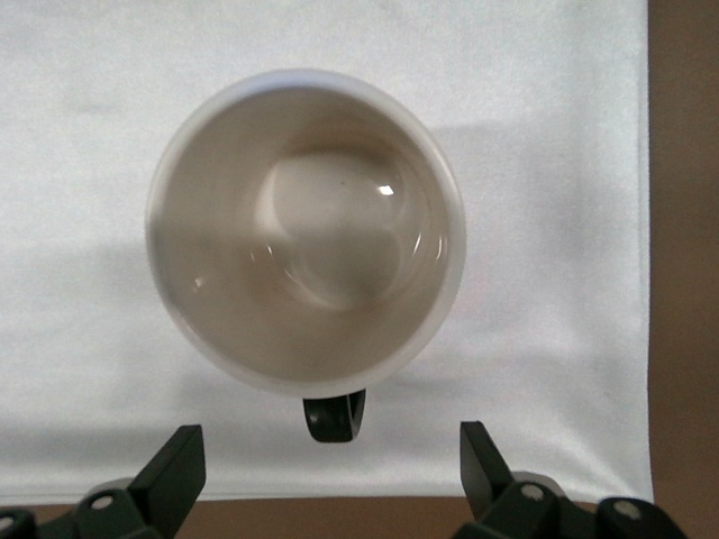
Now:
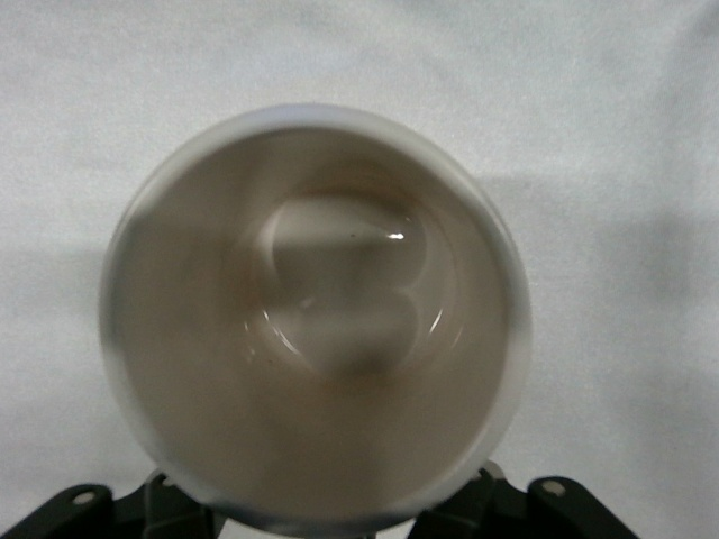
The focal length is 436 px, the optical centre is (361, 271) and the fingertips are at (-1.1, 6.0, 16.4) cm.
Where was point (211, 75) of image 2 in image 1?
[186, 22]
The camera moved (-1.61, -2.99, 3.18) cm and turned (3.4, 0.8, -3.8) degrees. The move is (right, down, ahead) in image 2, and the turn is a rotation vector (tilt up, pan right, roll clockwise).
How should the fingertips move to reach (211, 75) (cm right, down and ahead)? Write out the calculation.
In image 1: (186, 22)
Lens distortion: small
Corrected for the turn = (186, 22) rotated by (-3.4, -0.8, 3.8) degrees = (200, 43)
Disparity in y = 43 - 75 = -32 px
Pixels from centre = 43 - 271 = -228 px
Depth = (focal length * move down - pixels from centre * move ahead) / disparity = (436 * (-2.99) - (-228) * 3.18) / (-32) = (-1303.64 - (-725.04)) / (-32) = -578.6 / (-32) = 18.1 cm
Right of the camera ≈ -6.3 cm
Down from the camera ≈ -8.2 cm
Offset = (right, down, depth) - fingertips = (-6.3, -8.2, 18.1) - (-1.1, 6.0, 16.4) = (-5.2, -14.2, 1.7) cm
Between the fingers? no
